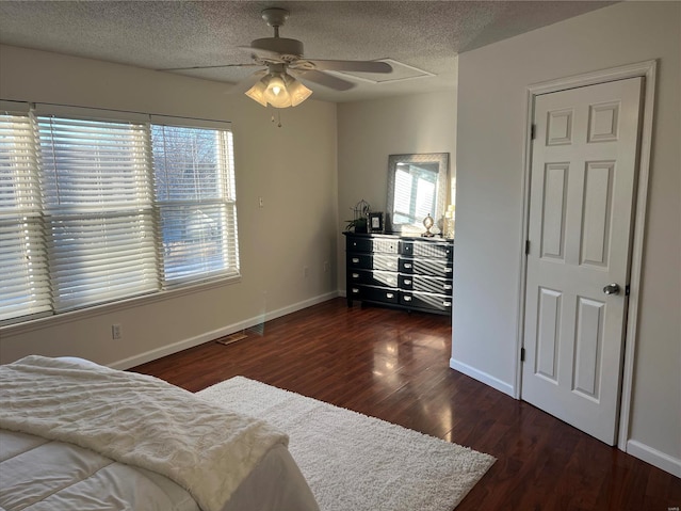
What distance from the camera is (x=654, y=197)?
243 cm

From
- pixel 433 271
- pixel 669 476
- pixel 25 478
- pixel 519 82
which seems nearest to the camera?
pixel 25 478

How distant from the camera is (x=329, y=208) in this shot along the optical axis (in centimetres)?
612

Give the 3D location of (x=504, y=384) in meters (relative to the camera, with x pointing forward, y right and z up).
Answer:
(3.43, 1.17, -0.92)

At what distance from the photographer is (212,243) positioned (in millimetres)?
4643

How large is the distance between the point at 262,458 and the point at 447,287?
3.70 m

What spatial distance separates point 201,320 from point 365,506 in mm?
2791

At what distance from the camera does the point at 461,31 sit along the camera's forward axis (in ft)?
9.75

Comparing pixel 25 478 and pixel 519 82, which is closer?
pixel 25 478

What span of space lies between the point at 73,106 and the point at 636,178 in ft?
12.2

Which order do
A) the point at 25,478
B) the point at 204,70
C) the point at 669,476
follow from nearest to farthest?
the point at 25,478, the point at 669,476, the point at 204,70

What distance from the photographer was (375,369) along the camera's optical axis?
3.88 m

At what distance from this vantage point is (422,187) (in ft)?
17.9

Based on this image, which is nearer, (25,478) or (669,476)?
(25,478)

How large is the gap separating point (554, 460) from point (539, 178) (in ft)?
5.41

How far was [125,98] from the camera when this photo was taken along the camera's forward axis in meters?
3.83

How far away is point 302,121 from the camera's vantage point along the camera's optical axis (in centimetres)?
552

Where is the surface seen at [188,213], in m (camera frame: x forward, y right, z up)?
(4.39, -1.39, 0.38)

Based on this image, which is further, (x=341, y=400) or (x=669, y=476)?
(x=341, y=400)

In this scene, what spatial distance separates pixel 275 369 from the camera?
391 centimetres

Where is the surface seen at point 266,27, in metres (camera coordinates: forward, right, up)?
(2.86, -0.44, 1.36)

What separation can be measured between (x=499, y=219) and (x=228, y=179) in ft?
8.67

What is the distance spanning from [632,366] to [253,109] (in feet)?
13.0
